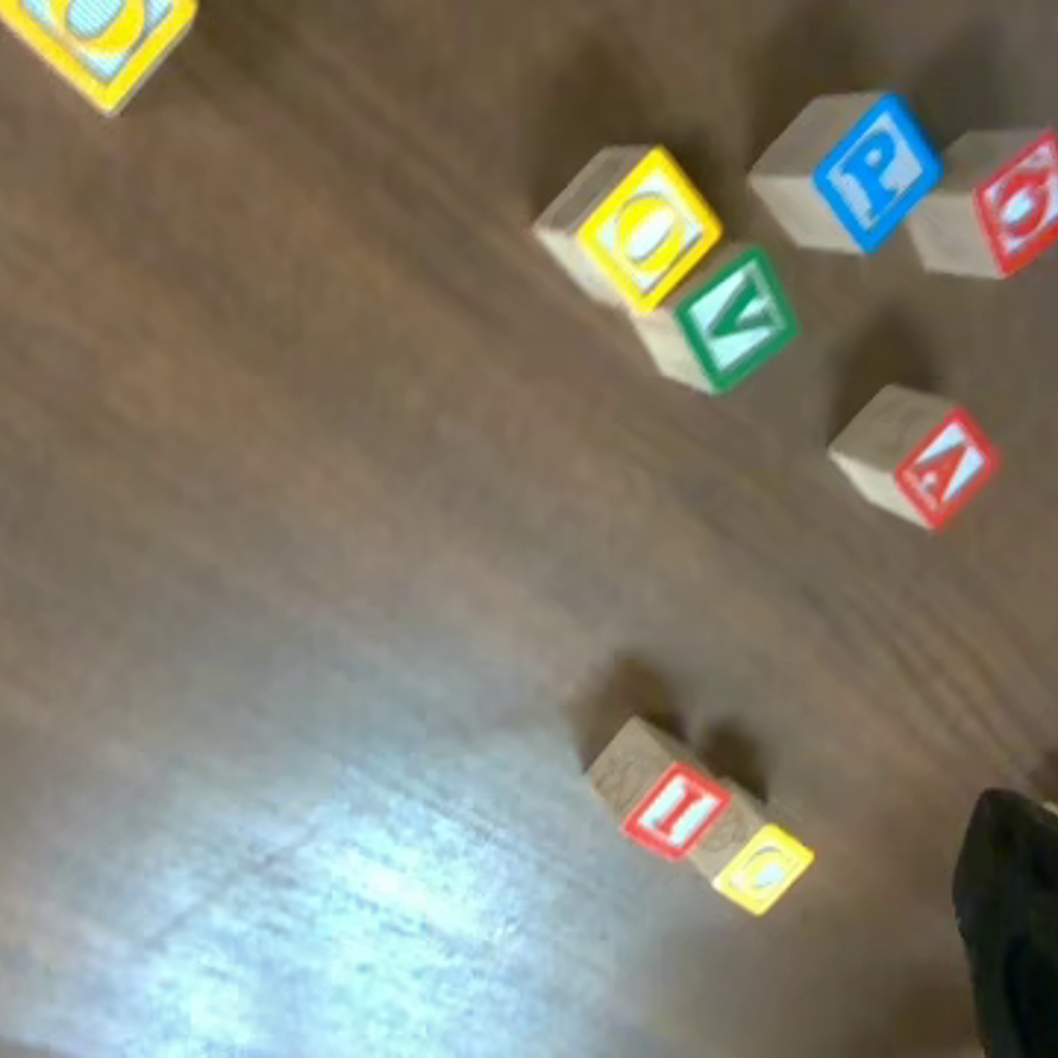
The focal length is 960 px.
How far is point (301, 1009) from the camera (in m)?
0.343
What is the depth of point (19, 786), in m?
0.284
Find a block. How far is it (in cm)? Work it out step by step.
Position in the image: (847, 171)
Opposite edges: (794, 120), (901, 220)
Size in the image = √((901 - 794)² + (220 - 120)²) = 146 px
Actual size ≈ 4.1 cm
Depth = focal length · actual size / size in the image = 960 · 4.1 / 146 = 27.0 cm
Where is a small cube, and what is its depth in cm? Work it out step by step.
Position in the image: (624, 230)
Opposite edges: (579, 178), (684, 276)
Size in the image = √((684 - 579)² + (276 - 178)²) = 144 px
Actual size ≈ 3.8 cm
Depth = focal length · actual size / size in the image = 960 · 3.8 / 144 = 25.3 cm
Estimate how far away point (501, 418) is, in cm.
28.2
